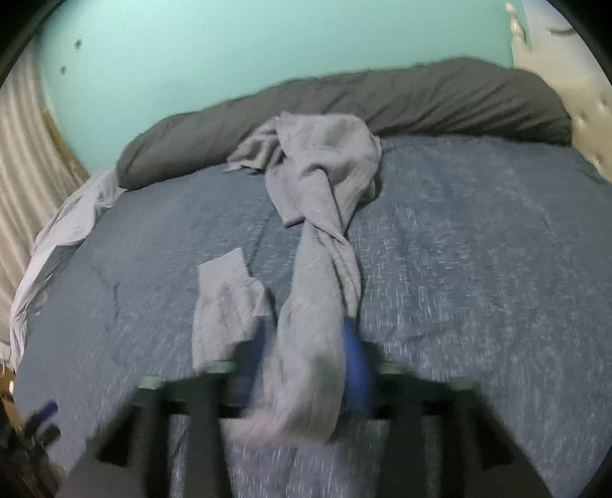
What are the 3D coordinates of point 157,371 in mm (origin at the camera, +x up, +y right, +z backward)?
(-141, -196, -244)

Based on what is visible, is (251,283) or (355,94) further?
(355,94)

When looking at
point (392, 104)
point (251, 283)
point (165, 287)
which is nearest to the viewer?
point (251, 283)

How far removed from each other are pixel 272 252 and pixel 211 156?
17.96 inches

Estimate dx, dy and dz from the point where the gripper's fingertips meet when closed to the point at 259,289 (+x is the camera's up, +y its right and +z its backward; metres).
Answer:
(0.007, -0.056, -0.155)

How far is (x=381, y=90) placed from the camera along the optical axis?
42.7cm

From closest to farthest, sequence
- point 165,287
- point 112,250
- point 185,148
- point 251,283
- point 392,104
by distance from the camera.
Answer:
point 251,283 → point 165,287 → point 392,104 → point 112,250 → point 185,148

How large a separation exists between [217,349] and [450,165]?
504mm

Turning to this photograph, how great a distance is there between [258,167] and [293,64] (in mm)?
491

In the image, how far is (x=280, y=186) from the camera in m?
0.437

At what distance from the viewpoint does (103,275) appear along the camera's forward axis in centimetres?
44.8

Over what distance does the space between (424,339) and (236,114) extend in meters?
0.686

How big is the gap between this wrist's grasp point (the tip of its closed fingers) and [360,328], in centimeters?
11.9

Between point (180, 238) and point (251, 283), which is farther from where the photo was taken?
point (180, 238)

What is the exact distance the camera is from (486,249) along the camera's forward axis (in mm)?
243

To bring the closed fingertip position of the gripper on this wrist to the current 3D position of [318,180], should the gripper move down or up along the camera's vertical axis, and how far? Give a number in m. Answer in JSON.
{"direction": "up", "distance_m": 0.165}

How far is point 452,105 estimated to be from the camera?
1.203 feet

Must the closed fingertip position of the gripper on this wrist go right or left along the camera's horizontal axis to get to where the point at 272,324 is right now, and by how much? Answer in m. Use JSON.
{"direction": "left", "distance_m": 0.036}

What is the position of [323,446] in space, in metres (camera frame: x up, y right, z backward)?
(-0.159, 0.016, -0.161)

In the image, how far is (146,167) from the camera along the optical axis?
0.677m

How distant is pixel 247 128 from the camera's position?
21.18 inches

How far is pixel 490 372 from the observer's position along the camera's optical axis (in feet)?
0.508

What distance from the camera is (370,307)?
24.3 centimetres

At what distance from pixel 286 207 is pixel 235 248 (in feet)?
0.355

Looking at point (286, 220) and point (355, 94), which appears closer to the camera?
point (286, 220)

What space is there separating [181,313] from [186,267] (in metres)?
0.094

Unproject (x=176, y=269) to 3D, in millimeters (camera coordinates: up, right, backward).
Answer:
(-9, -223, -366)
